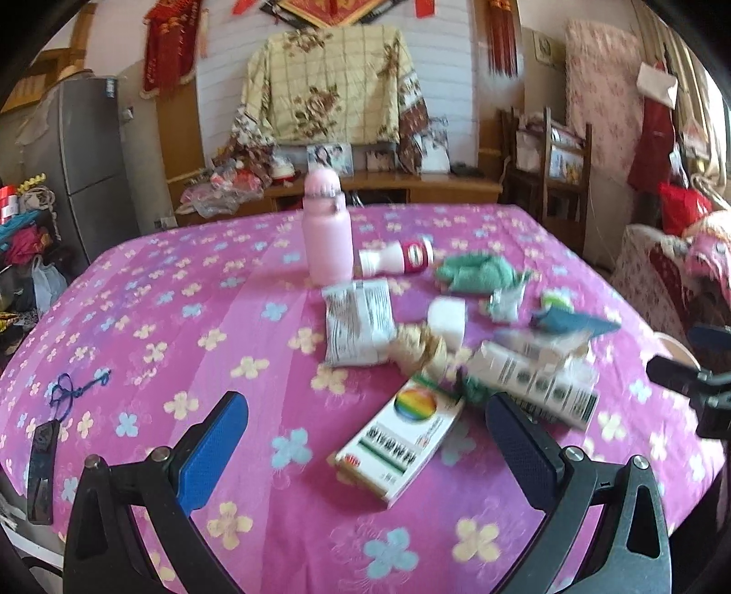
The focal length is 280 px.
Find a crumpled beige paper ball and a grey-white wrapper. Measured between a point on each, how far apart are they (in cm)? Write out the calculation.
Crumpled beige paper ball: pixel (418, 344), depth ≈ 24.3 cm
Grey-white wrapper: pixel (358, 322), depth ≈ 29.7 cm
Difference in the image plane ≈ 5.7 cm
Depth difference = 29.7 − 24.3 = 5.4 cm
Straight-line distance = √(difference in the image plane² + depth difference²) = √(5.7² + 5.4²) = 7.9 cm
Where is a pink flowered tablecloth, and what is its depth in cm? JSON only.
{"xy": [191, 320], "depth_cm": 35.5}
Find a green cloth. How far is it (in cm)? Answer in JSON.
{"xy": [475, 271], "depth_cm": 35.9}
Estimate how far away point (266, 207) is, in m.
1.300
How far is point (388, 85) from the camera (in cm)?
110.5
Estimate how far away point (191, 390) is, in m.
0.254
